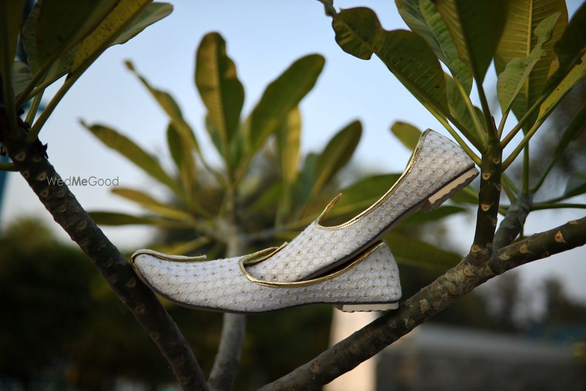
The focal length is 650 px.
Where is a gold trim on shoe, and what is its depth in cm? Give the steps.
Location: (313, 280)
Edges: (247, 278), (385, 245)
Span in the image = √((385 - 247)² + (278 - 245)²) = 142 px
Real span ≈ 15.5 cm
Distance from the camera = focal length × real span / span in the image = 650 × 15.5 / 142 = 71.0 cm
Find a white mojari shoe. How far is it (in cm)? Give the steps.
Location: (269, 295)
Edges: (138, 274), (400, 286)
Span in the image = √((400 - 138)² + (286 - 274)²) = 262 px
Real span ≈ 28.1 cm
Distance from the camera = focal length × real span / span in the image = 650 × 28.1 / 262 = 69.7 cm
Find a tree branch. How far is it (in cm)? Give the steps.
Location: (487, 202)
Edges: (480, 263), (490, 131)
Span in the image = √((490 - 480)² + (263 - 131)²) = 132 px
Real span ≈ 13.5 cm
Distance from the camera = focal length × real span / span in the image = 650 × 13.5 / 132 = 66.5 cm
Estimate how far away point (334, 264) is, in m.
0.696
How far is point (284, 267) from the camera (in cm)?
69.6
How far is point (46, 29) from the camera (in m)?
0.597
